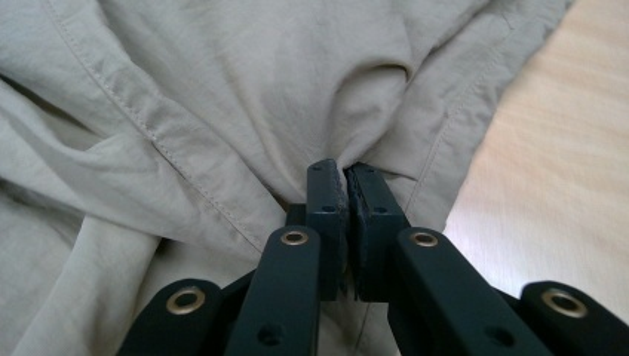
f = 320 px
- Any fabric in view?
= yes
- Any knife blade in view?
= no
